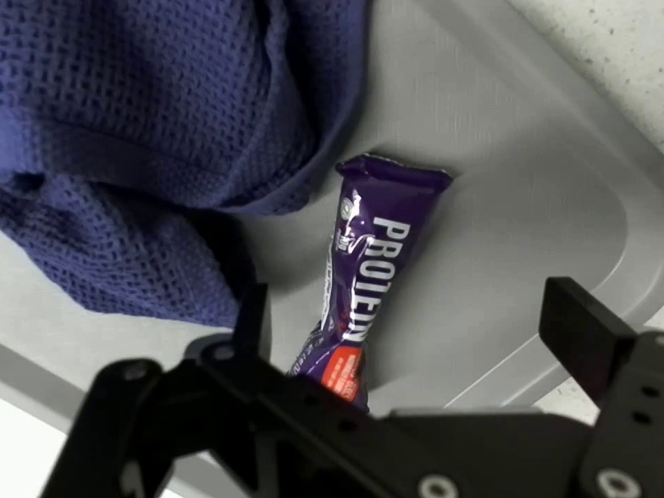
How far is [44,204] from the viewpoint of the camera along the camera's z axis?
0.19 metres

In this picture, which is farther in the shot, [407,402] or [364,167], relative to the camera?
[407,402]

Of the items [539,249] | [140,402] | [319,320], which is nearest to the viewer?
[140,402]

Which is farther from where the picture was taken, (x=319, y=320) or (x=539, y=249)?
(x=319, y=320)

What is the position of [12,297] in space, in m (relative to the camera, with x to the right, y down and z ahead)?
(-0.168, 0.025, 0.259)

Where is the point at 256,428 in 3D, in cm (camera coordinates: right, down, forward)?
(-1.4, 3.4, 9.5)

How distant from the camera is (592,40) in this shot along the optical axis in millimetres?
203

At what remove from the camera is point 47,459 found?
12.55 inches

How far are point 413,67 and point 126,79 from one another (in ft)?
0.36

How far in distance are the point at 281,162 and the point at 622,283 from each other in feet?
0.56

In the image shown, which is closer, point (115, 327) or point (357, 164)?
point (357, 164)

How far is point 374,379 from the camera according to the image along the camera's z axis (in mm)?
280

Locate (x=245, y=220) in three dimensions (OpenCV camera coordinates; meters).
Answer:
(-0.041, -0.013, 0.234)

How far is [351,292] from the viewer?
0.729 feet

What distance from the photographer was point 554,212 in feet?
0.77

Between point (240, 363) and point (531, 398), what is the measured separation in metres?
0.20

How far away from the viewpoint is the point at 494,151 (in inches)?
8.69

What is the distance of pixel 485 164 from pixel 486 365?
0.368ft

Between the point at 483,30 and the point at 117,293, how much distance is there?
169 millimetres

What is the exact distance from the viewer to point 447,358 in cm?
27.2

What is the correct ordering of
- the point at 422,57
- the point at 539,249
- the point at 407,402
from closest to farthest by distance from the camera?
1. the point at 422,57
2. the point at 539,249
3. the point at 407,402

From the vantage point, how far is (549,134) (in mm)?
217

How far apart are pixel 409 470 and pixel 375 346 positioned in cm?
19.8
